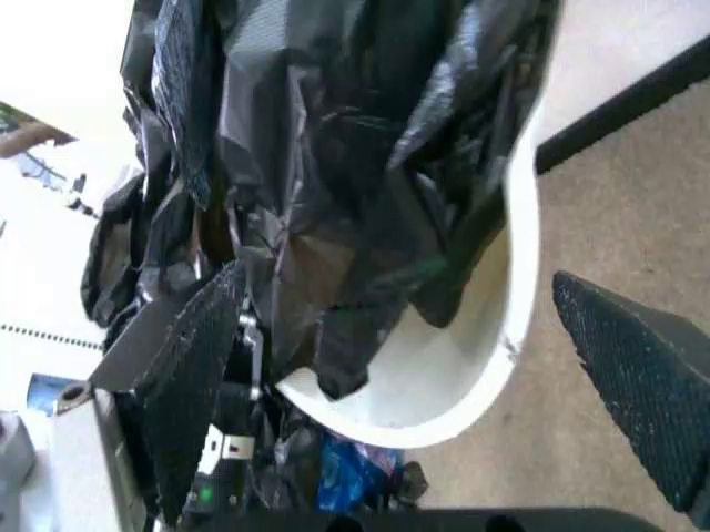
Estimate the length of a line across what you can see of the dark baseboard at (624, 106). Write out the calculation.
Actual size ≈ 4.3 cm
Edges: (617, 95), (633, 119)
Size in the image = √((633 − 617)² + (119 − 95)²) = 29 px
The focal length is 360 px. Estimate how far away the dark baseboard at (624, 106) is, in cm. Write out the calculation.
Depth = focal length × actual size / size in the image = 360 × 4.3 / 29 = 53.4 cm
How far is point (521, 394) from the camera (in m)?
0.58
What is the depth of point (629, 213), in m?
0.53
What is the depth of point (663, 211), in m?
0.49
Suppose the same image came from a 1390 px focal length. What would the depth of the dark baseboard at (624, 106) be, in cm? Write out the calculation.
Depth = focal length × actual size / size in the image = 1390 × 4.3 / 29 = 206.1 cm
